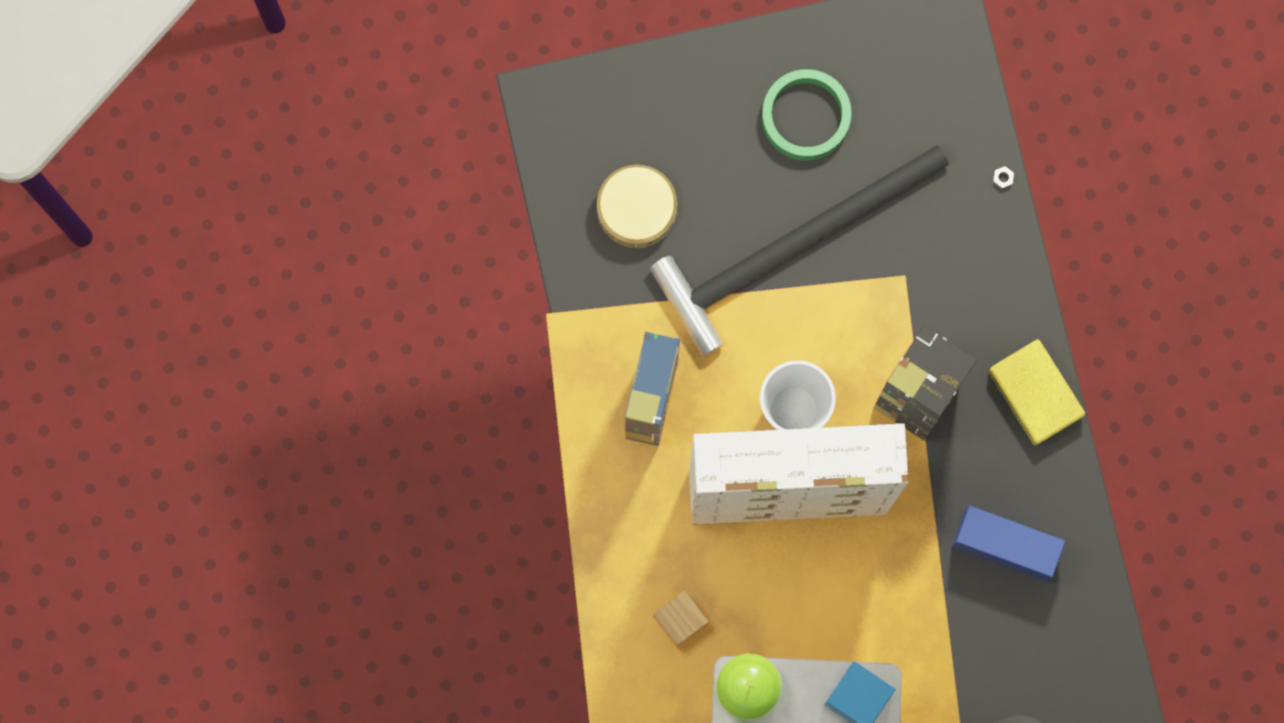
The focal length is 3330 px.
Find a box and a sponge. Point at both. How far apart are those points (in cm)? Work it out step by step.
Box: pixel (924, 383), depth ≈ 333.0 cm
Sponge: pixel (1035, 393), depth ≈ 349.4 cm
Gap across the image ≈ 13.2 cm
Depth gap = 349.4 - 333.0 = 16.4 cm
Straight-line distance = sqrt(gap across the image^2 + depth gap^2) = sqrt(13.2^2 + 16.4^2) = 21.1 cm
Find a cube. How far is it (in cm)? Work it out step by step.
Position in the image: (859, 695)
Opposite edges: (838, 682), (881, 711)
Size in pixels = sqrt((881 - 838)^2 + (711 - 682)^2) = 52 px
Physical size ≈ 5.0 cm
Distance = focal length * physical size / size in pixels = 3330 * 5.0 / 52 = 320.2 cm
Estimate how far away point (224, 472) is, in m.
4.314
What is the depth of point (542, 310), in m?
4.347
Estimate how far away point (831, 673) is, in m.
3.295
